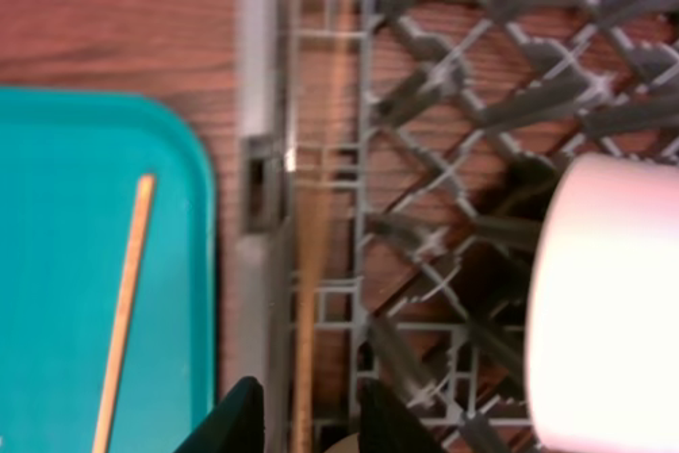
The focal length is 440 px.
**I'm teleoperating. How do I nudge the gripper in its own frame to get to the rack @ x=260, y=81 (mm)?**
Left by 15 mm; up by 60 mm; forward by 66 mm

